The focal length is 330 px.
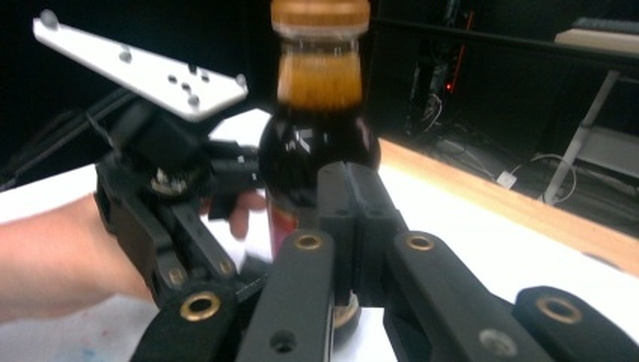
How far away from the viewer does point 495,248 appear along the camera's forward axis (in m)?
0.330

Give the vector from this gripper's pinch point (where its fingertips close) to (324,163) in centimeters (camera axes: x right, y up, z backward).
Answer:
(-0.6, 1.4, -4.0)

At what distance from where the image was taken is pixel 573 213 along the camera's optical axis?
1440mm

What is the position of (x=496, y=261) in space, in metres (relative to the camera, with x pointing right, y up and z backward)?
(0.172, -0.078, -0.315)

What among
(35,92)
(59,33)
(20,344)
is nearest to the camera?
(59,33)

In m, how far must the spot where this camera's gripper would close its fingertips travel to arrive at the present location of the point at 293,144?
0.052

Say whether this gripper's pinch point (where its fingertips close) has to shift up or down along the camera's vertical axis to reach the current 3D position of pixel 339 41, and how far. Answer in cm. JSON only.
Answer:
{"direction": "up", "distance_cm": 6.5}

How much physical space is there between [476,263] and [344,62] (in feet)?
0.838

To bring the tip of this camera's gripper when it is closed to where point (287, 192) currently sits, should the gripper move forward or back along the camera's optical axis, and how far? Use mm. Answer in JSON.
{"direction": "forward", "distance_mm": 48}

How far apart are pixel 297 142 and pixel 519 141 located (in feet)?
5.768

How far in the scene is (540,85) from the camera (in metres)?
1.424

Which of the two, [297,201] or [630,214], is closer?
[297,201]

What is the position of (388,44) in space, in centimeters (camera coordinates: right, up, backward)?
(31.6, 62.2, -149.3)

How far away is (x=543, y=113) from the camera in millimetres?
1442

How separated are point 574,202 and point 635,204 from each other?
27.6 cm

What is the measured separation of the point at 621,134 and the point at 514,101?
43.4 cm

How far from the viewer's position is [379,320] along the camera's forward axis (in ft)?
0.860

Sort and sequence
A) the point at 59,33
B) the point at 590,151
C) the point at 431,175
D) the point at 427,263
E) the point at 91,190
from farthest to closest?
the point at 590,151, the point at 431,175, the point at 91,190, the point at 59,33, the point at 427,263

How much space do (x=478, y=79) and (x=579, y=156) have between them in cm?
62.3

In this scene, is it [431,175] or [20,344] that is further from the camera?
[431,175]

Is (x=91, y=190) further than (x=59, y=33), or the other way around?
(x=91, y=190)

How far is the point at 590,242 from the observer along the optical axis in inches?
14.29

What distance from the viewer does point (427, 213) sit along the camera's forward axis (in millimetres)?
375

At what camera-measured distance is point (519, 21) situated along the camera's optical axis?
1503 mm

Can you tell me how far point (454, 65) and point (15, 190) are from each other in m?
1.953

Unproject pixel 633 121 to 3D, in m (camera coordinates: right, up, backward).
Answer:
(1.170, 0.220, -1.212)

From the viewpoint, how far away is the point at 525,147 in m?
1.569
